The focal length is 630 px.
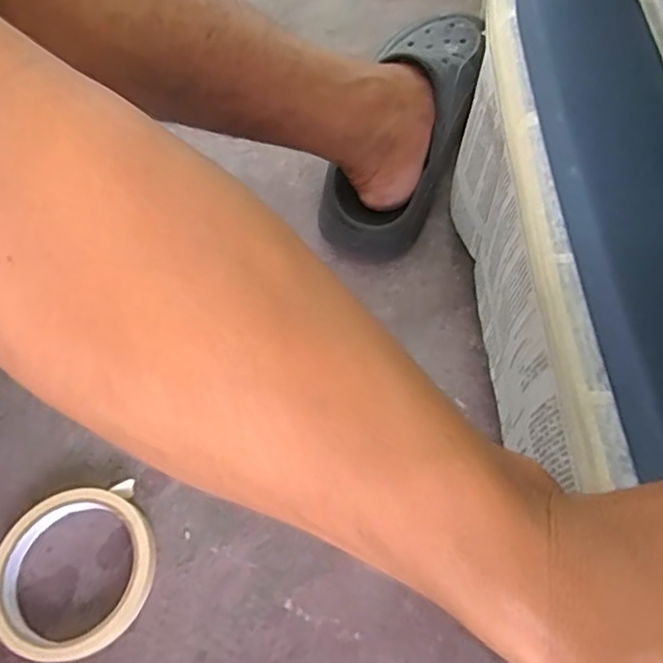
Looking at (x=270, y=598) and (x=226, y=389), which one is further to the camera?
(x=270, y=598)

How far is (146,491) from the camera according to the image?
462 millimetres

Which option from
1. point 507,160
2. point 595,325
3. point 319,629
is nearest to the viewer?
point 595,325

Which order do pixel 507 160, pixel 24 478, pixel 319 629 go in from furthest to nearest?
pixel 24 478 → pixel 319 629 → pixel 507 160

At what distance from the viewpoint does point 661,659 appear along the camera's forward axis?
14.5cm

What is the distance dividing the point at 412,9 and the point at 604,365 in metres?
0.55

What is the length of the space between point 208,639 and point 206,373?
1.003 feet

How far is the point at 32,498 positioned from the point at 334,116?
0.34m

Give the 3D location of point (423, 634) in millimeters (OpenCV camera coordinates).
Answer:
(60, 187, 419)

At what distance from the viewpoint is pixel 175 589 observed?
43.7cm

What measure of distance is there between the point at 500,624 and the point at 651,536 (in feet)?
0.14

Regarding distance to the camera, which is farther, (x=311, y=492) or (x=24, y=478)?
(x=24, y=478)

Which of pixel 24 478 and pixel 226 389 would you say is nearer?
pixel 226 389

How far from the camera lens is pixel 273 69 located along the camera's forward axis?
430 millimetres

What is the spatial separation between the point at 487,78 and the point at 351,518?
12.46 inches

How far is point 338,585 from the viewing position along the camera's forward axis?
1.425 feet

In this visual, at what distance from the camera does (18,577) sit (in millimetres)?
439

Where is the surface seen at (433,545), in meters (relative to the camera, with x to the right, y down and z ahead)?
(0.027, 0.054, 0.168)

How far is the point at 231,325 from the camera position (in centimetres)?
17.7

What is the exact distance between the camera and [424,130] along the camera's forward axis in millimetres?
505

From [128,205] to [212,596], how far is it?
32.5 cm

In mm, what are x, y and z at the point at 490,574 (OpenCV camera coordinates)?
(41, 60, 164)

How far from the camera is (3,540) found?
43.8cm
